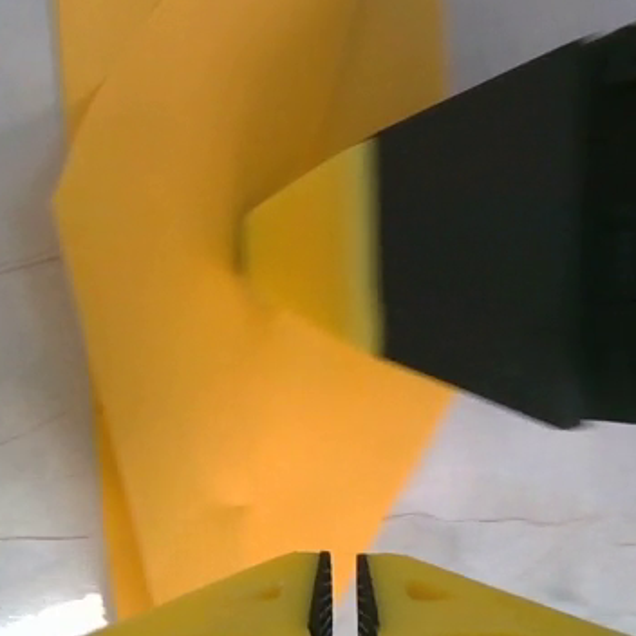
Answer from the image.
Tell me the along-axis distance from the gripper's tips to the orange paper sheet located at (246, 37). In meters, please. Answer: 0.085 m.
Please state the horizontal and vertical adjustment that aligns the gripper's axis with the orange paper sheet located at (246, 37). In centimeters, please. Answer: 1.9 cm to the left / 6.1 cm up.
